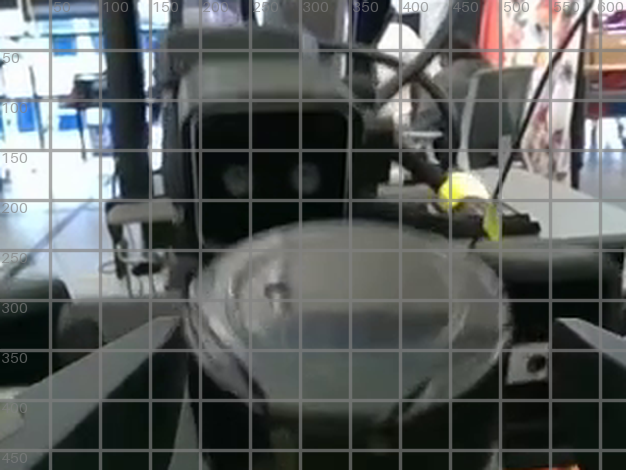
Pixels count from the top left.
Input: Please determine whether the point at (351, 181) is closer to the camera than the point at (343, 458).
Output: nope
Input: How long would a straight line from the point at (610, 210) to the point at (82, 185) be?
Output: 431.8 cm
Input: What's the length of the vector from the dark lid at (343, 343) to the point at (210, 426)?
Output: 2.2 cm
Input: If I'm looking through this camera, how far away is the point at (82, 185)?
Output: 477.9 cm
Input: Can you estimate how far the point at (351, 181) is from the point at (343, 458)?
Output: 11.4 cm
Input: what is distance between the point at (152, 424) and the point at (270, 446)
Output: 1.9 cm
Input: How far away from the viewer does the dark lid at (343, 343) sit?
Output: 8.7 cm
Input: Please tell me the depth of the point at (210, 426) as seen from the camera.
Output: 9.1 cm
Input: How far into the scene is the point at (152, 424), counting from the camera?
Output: 9.1 cm
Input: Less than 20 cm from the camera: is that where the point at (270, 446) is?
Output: yep
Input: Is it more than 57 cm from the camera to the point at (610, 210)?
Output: yep
